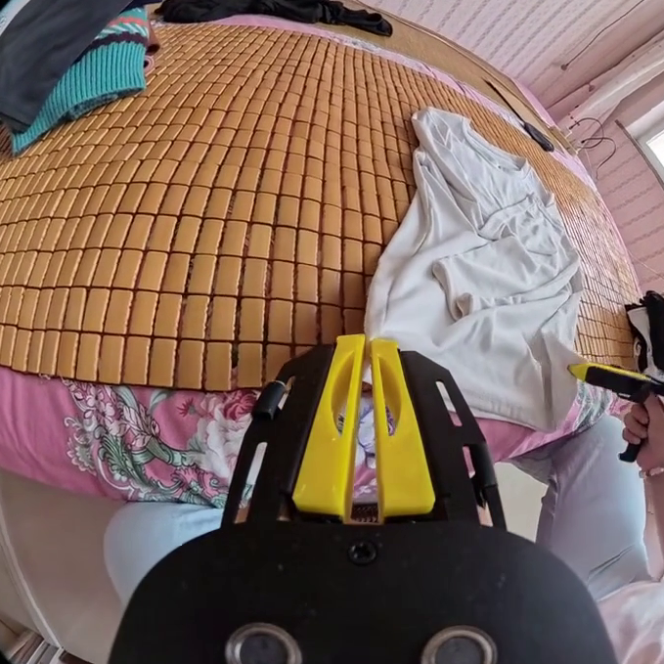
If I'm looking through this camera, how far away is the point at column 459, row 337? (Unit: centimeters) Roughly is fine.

30 cm

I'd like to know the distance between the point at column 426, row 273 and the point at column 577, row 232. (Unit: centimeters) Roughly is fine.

68 cm

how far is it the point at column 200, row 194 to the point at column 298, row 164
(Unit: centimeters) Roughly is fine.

13 cm

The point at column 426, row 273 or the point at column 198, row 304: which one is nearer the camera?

the point at column 198, row 304

